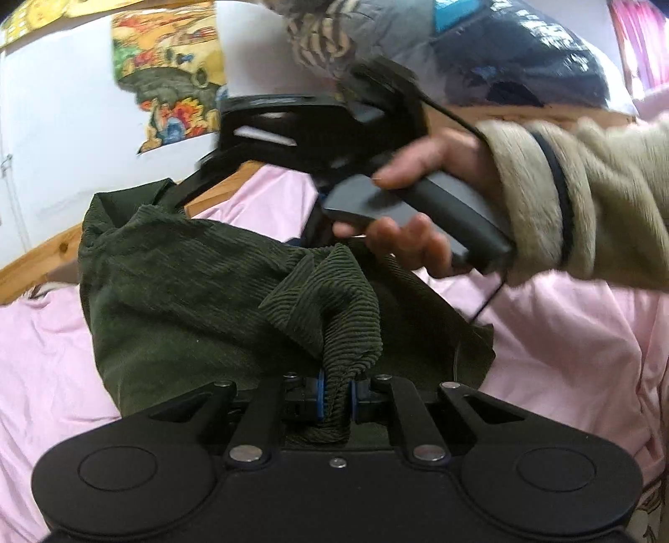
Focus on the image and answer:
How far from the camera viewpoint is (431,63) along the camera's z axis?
0.387 m

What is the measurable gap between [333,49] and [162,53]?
1.237ft

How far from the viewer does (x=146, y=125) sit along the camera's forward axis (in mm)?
510

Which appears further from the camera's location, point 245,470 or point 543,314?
point 543,314

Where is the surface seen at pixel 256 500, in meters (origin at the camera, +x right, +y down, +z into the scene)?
(-0.015, 0.038, 0.045)

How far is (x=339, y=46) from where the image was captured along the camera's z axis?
0.448 meters

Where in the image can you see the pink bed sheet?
(42, 342)

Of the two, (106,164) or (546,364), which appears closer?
(546,364)

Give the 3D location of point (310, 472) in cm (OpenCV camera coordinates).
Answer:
(-0.6, 3.7, 5.4)

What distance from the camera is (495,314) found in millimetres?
312

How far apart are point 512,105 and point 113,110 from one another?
741 millimetres

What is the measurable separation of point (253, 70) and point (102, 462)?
799 millimetres

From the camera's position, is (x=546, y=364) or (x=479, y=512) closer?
(x=479, y=512)

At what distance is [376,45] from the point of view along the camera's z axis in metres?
0.407

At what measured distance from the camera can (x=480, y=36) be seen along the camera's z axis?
1.049 ft

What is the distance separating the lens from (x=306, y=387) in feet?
0.349

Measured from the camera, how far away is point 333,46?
17.91 inches

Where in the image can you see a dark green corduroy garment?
(176, 301)

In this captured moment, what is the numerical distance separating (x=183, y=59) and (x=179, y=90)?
0.253 feet
